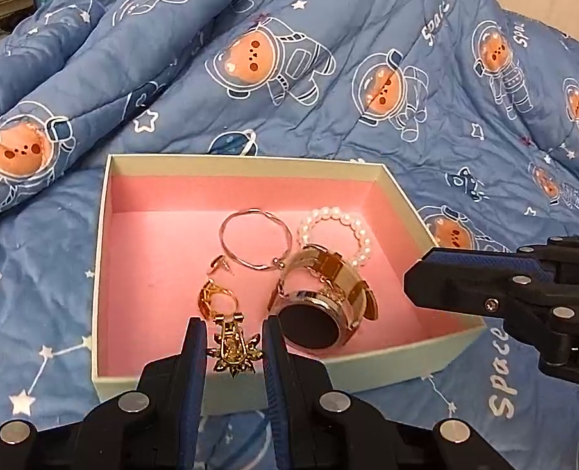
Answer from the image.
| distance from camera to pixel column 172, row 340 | 0.198 m |
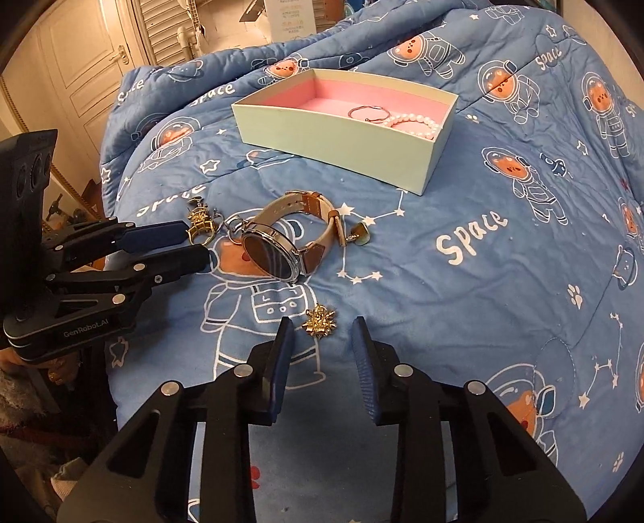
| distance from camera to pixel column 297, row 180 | 0.193 m |
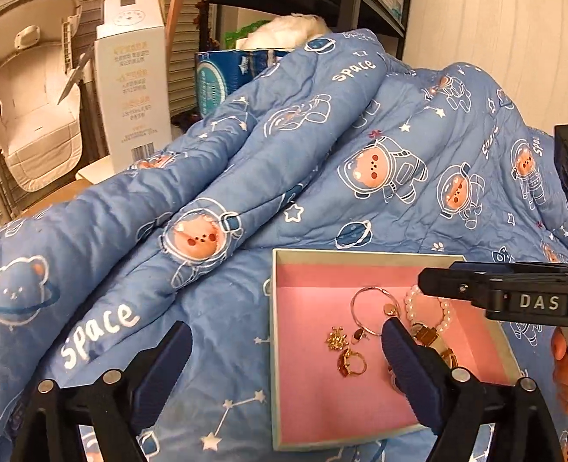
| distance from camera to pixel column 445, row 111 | 0.265 m |
